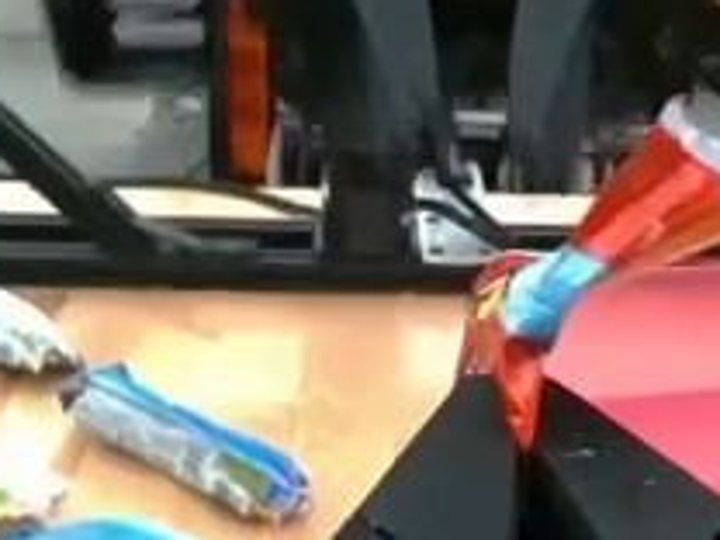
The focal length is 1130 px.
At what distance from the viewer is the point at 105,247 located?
0.68m

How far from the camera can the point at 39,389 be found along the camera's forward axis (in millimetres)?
563

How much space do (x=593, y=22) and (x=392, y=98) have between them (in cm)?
4.1

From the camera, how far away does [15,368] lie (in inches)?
22.90

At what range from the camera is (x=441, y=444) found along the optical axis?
8.8 cm

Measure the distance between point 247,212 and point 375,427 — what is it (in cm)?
25.8

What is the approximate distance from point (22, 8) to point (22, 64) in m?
0.41

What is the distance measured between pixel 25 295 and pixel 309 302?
16.7cm

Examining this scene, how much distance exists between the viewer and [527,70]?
168 millimetres

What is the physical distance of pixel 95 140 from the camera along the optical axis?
3069mm

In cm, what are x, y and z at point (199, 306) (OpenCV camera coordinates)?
(-9.4, 2.1, 66.1)

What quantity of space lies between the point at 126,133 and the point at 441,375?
264.4 cm

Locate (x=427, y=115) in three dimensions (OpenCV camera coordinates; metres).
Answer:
(0.010, -0.023, 0.167)

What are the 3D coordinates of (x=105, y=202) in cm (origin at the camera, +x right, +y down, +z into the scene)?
(-15.1, -4.1, 67.2)

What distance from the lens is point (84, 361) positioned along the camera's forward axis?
0.58 m

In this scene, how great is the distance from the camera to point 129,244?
680 millimetres

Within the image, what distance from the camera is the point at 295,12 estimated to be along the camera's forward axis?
0.21 m
